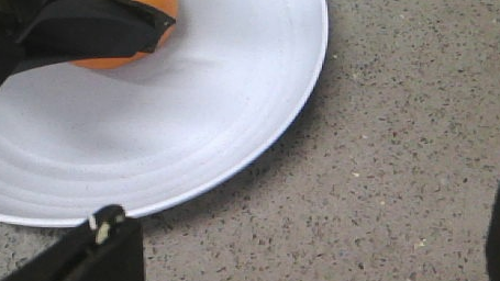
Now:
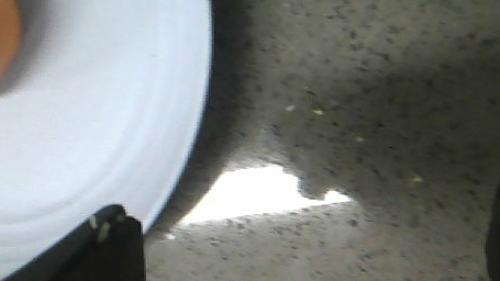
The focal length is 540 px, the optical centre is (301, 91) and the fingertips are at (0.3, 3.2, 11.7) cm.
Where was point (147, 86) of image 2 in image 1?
[232, 116]
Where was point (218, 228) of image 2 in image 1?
[241, 239]
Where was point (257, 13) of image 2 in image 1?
[330, 101]
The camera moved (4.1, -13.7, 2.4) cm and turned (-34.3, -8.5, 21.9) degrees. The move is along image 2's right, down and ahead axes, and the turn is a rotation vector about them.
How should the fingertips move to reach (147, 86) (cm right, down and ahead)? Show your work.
In image 1: (232, 116)
Lens distortion: small
With the camera's turn undone = (232, 116) rotated by (34.3, 8.5, -21.9) degrees = (256, -218)
Shift in y = -218 - 86 = -304 px
Pixels from centre = -218 - 91 = -309 px
Depth = (focal length × move down - pixels from centre × move ahead) / shift = (540 × (-13.7) - (-309) × 2.4) / (-304) = (-7398 - (-741.6)) / (-304) = -6656.4 / (-304) = 21.9 cm
Right of the camera = (x - centre x) × depth / focal length = (147 - 301) × 21.9 / 540 = -6.2 cm
Down from the camera = (y - centre y) × depth / focal length = (86 - 91) × 21.9 / 540 = -0.2 cm
Offset = (right, down, depth) - fingertips = (-6.2, -0.2, 21.9) - (0.3, 3.2, 11.7) = (-6.5, -3.4, 10.2) cm
Would the fingertips close on that exact spot? no
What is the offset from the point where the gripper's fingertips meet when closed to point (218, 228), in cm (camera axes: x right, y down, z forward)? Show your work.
In image 1: (241, 239)
Lens distortion: small
With the camera's turn undone = (241, 239) rotated by (34.3, 8.5, -21.9) degrees = (318, -91)
Shift in y = -91 - 228 = -319 px
Pixels from centre = -91 - 91 = -182 px
Depth = (focal length × move down - pixels from centre × move ahead) / shift = (540 × (-13.7) - (-182) × 2.4) / (-319) = (-7398 - (-436.8)) / (-319) = -6961.2 / (-319) = 21.8 cm
Right of the camera = (x - centre x) × depth / focal length = (218 - 301) × 21.8 / 540 = -3.4 cm
Down from the camera = (y - centre y) × depth / focal length = (228 - 91) × 21.8 / 540 = 5.5 cm
Offset = (right, down, depth) - fingertips = (-3.4, 5.5, 21.8) - (0.3, 3.2, 11.7) = (-3.7, 2.3, 10.1) cm
Would the fingertips close on that exact spot? no
